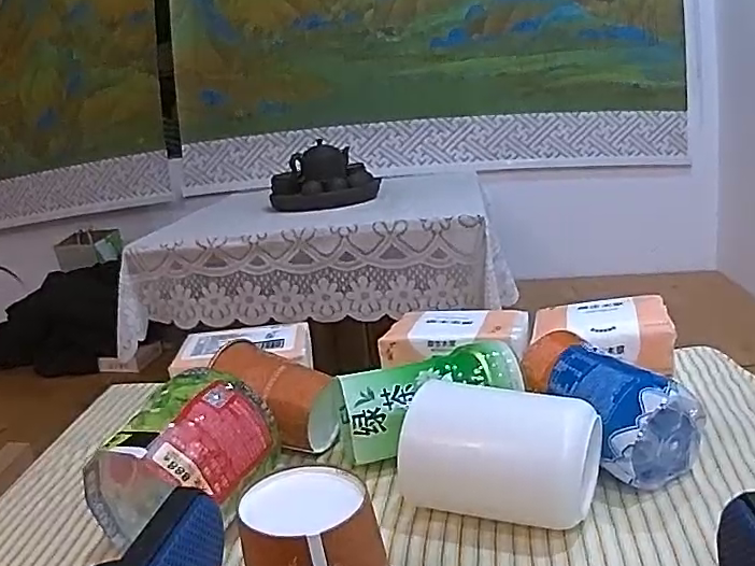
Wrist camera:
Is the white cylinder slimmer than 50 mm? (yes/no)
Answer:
No
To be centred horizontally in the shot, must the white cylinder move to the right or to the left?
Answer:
Left
